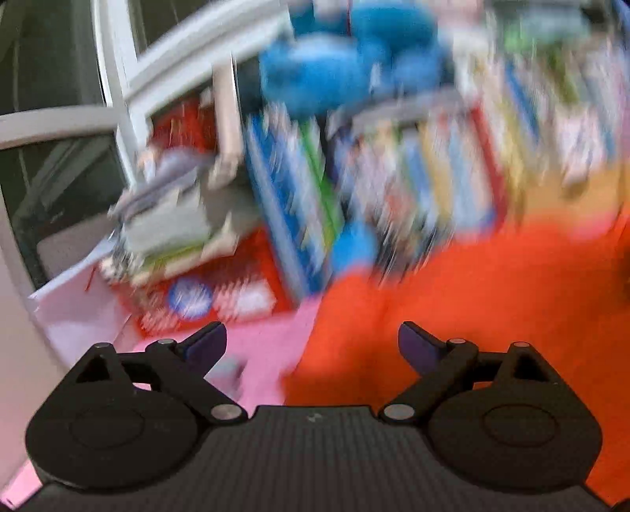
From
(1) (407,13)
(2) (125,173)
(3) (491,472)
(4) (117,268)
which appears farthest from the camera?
(2) (125,173)

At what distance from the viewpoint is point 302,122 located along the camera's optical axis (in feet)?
1.267

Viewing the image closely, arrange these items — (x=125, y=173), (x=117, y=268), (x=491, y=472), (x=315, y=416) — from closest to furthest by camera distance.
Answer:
(x=491, y=472)
(x=315, y=416)
(x=117, y=268)
(x=125, y=173)

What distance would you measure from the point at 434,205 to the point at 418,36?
0.261 m

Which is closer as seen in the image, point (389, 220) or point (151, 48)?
point (389, 220)

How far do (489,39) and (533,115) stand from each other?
156 mm

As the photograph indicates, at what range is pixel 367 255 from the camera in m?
0.371

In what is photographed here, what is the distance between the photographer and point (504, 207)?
353 millimetres

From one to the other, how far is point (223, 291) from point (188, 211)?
0.483 ft

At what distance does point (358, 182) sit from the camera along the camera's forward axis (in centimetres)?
40.1

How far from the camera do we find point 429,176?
1.313 ft

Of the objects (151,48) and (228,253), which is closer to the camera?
(228,253)

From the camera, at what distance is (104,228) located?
524 mm

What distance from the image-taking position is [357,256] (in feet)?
1.217

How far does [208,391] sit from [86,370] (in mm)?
46

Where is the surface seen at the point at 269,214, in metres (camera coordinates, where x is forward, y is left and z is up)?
(0.404, 0.062, 0.057)

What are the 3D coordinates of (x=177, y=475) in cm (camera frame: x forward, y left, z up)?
(3.7, 2.4, -3.9)

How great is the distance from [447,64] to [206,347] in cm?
47.8

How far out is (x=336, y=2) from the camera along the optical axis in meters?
0.290

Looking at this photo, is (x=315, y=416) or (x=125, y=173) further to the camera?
(x=125, y=173)

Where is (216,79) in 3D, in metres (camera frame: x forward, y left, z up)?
(0.349, 0.139, 0.249)

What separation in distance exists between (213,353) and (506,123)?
490 mm

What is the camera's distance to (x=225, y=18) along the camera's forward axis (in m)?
0.451
